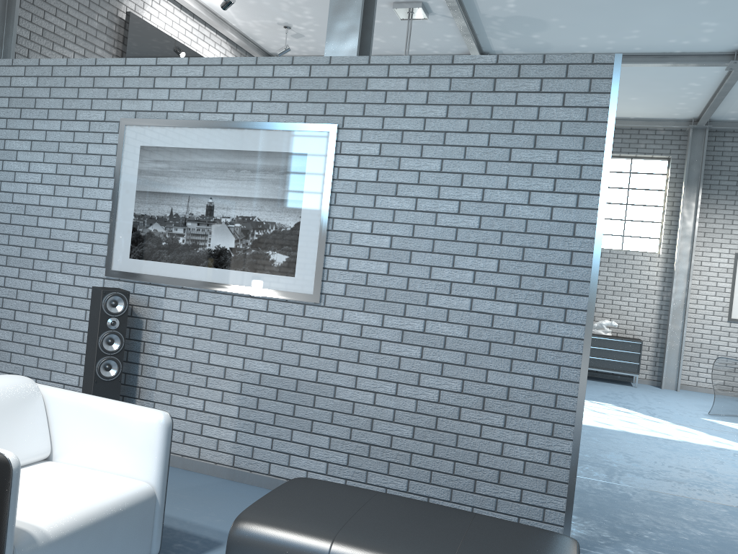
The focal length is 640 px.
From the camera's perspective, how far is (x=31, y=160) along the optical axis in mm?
4311

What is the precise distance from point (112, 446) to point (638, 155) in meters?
9.33

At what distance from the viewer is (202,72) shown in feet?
12.8

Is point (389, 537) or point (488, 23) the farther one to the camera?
point (488, 23)

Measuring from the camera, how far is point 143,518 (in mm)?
2490

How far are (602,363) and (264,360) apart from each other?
7.11 m

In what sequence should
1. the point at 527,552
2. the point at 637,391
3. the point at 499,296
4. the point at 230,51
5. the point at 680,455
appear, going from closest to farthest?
the point at 527,552 → the point at 499,296 → the point at 680,455 → the point at 230,51 → the point at 637,391

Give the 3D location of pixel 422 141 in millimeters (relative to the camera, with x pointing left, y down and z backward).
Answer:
(-290, -729, -3447)

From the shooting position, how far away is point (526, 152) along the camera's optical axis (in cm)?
327

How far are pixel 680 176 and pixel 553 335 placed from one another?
25.3 ft

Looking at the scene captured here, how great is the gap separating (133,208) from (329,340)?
1.54m

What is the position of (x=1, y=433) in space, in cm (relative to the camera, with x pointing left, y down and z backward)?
(146, 62, -254)

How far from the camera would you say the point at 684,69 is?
7427 mm

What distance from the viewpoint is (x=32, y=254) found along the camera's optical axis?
4.29 meters

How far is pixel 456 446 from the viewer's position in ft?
11.0

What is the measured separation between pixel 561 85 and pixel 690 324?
7637 mm

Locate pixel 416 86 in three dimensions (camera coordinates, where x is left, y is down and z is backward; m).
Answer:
(-0.26, -1.03, -3.46)

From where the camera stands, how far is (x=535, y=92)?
3.26 m

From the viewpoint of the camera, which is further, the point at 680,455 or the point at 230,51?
the point at 230,51

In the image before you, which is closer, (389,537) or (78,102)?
(389,537)

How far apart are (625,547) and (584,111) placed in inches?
89.8

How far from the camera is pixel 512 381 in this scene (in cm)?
327

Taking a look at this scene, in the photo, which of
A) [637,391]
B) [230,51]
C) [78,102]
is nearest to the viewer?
[78,102]
